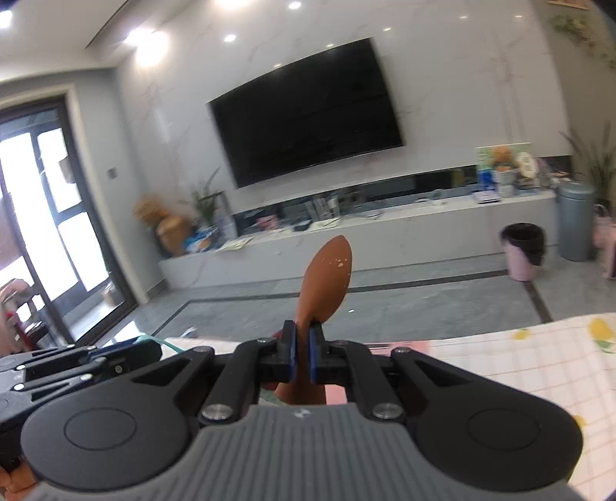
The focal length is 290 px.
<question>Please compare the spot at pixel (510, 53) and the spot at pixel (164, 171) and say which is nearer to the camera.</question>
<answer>Between the spot at pixel (510, 53) and the spot at pixel (164, 171), the one more in the foreground is the spot at pixel (510, 53).</answer>
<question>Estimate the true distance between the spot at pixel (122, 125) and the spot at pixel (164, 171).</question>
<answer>Going straight from the spot at pixel (122, 125) to the spot at pixel (164, 171) covers 0.76 m.</answer>
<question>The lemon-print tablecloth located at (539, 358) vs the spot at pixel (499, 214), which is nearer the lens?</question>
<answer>Between the lemon-print tablecloth located at (539, 358) and the spot at pixel (499, 214), the lens is nearest to the lemon-print tablecloth located at (539, 358).</answer>
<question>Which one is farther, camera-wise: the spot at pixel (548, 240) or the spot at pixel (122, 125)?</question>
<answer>Out of the spot at pixel (548, 240) and the spot at pixel (122, 125), the one further from the camera is the spot at pixel (122, 125).</answer>
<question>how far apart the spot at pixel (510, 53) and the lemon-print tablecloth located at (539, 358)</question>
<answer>The 3D distance between the spot at pixel (510, 53) and the lemon-print tablecloth located at (539, 358) comes to 1.74 m.</answer>
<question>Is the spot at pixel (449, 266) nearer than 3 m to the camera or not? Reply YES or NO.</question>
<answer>YES</answer>
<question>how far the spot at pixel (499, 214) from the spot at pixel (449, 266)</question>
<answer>The spot at pixel (499, 214) and the spot at pixel (449, 266) sit about 0.42 m from each other.</answer>
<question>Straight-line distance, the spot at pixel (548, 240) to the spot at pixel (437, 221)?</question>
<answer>Between the spot at pixel (548, 240) and the spot at pixel (437, 221), the distance is 0.72 m.</answer>
